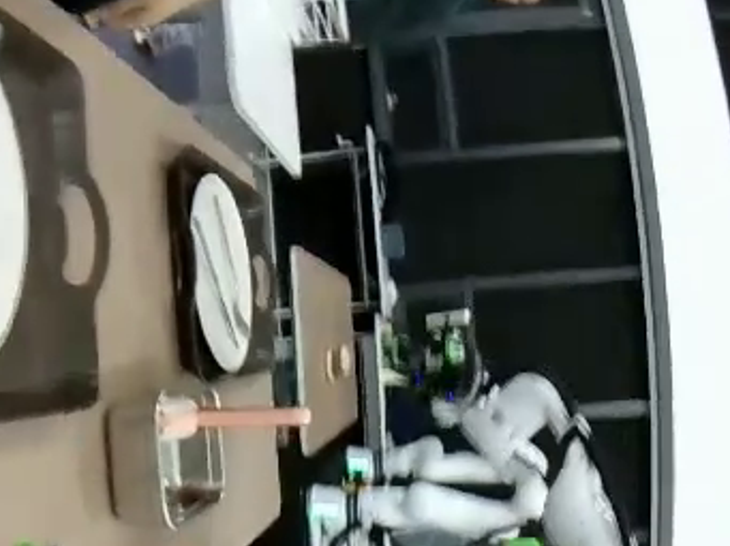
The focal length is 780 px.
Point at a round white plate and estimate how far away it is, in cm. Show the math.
Position in the image: (215, 215)
Edges: (217, 176), (228, 370)
Span in the image = √((228 - 217)² + (370 - 176)²) = 194 px
Real span ≈ 25.8 cm
Depth = focal length · real span / span in the image = 780 · 25.8 / 194 = 103.7 cm
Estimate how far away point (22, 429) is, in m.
0.545
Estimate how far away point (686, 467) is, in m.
3.560
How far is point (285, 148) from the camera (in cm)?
159.4
